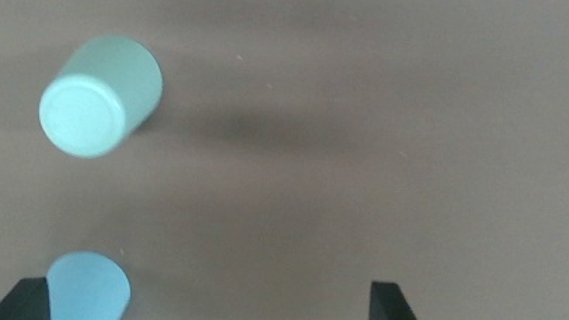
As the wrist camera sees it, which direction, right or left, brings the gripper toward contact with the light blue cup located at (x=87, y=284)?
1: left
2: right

1: left

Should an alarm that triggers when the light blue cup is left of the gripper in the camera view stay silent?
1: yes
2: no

2: no

